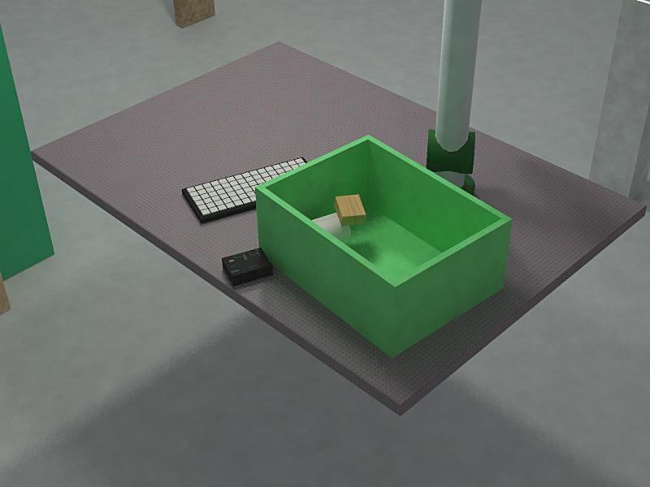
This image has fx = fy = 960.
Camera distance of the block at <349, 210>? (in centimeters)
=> Estimated at 193 centimeters.
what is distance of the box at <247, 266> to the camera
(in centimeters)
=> It's roughly 191 centimeters from the lens.
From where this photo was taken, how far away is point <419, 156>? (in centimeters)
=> 227 centimeters.
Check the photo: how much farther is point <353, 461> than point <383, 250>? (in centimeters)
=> About 47 centimeters.
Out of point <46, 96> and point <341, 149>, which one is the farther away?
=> Point <46, 96> is more distant.
